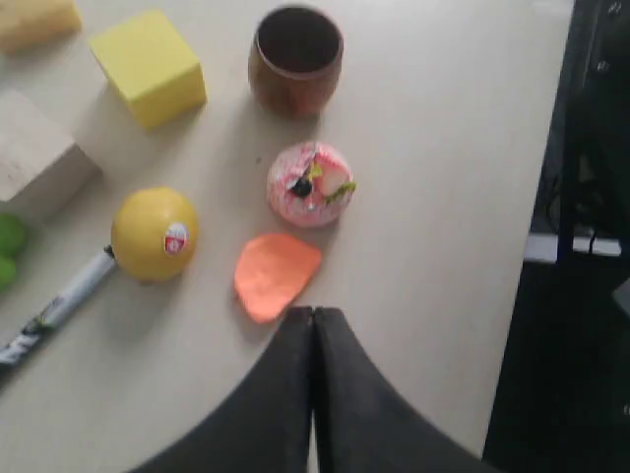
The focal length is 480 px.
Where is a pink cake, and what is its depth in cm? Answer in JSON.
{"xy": [311, 186], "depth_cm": 36.2}
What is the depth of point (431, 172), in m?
0.426
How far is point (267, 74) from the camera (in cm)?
36.0
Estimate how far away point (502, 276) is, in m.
0.411
